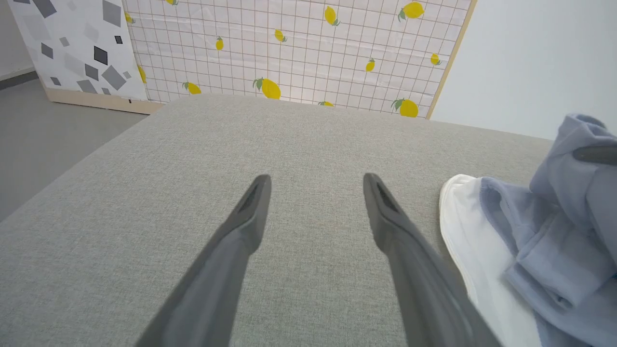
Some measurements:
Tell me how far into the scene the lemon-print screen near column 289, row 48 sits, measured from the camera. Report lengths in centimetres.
Somewhere near 90.2 centimetres.
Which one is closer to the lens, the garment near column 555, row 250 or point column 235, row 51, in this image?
It's the garment near column 555, row 250.
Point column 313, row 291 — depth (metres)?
The camera is 0.188 metres from point column 313, row 291.
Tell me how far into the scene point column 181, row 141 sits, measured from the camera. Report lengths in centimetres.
It's roughly 33.5 centimetres from the lens.
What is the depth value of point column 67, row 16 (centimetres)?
Looks like 88.4 centimetres.
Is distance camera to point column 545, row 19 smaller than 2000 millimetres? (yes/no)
Yes
